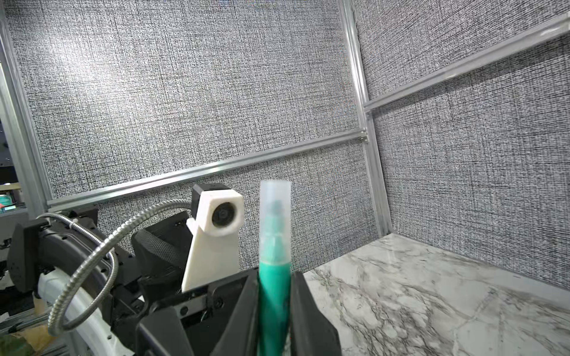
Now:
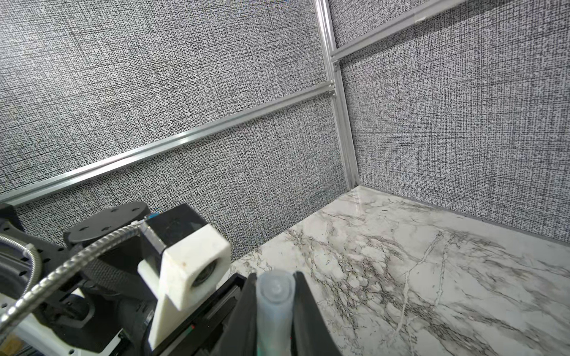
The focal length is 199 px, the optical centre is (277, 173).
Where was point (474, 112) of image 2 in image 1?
[518, 161]
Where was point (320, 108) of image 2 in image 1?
[352, 151]
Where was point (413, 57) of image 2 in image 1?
[446, 109]
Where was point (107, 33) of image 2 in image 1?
[185, 79]
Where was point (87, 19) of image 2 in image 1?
[173, 69]
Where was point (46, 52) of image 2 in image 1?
[140, 90]
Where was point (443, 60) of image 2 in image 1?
[478, 111]
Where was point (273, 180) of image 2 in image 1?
[302, 216]
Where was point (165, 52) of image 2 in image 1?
[224, 95]
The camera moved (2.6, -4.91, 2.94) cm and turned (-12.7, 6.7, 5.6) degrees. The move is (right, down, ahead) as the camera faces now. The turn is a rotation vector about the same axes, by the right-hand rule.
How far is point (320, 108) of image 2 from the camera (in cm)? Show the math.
Same point in image 1: (352, 151)
Lens distortion: small
With the camera's turn undone = (352, 151) rotated by (12.7, -6.7, -5.6) degrees = (325, 100)
Parallax in y = 100 - 108 = -8 px, too small to triangulate
Depth by eye ≈ 76.3 cm
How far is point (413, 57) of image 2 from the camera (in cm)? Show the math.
Same point in image 1: (446, 109)
Lens distortion: small, but non-square pixels can throw off triangulation
Depth by eye ≈ 52.9 cm
